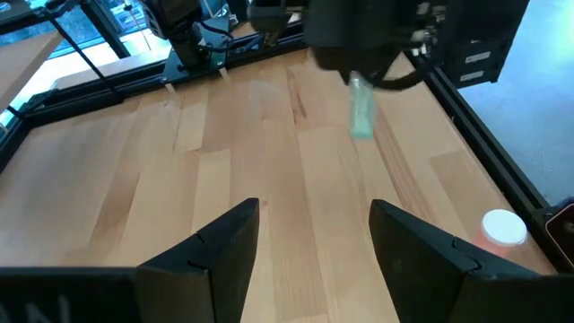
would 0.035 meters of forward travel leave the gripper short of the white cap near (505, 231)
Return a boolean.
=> True
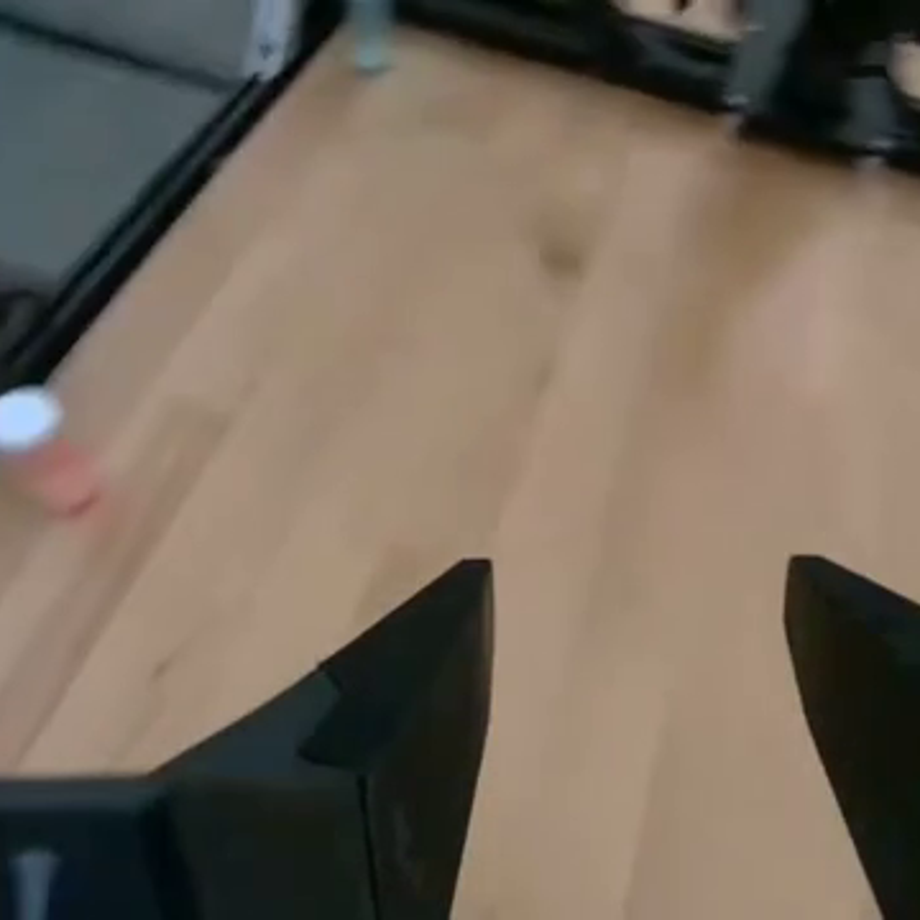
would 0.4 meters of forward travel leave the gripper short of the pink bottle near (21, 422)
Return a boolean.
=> False
